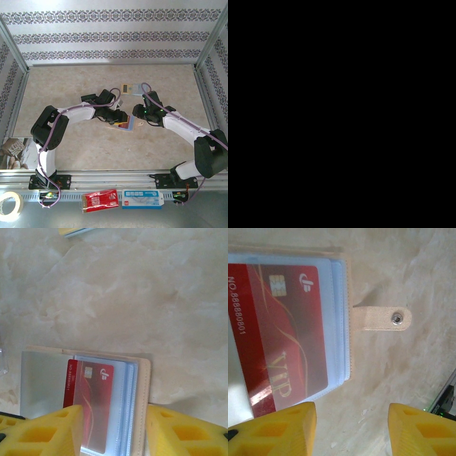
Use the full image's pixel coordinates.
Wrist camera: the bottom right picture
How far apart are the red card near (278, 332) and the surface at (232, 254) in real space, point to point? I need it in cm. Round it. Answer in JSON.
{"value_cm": 4}
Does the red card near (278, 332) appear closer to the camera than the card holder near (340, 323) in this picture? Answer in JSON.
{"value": true}
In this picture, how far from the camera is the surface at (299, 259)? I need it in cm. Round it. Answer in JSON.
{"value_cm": 11}
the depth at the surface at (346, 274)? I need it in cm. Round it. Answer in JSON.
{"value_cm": 15}
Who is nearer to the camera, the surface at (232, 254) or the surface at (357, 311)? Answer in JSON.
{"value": "surface at (232, 254)"}
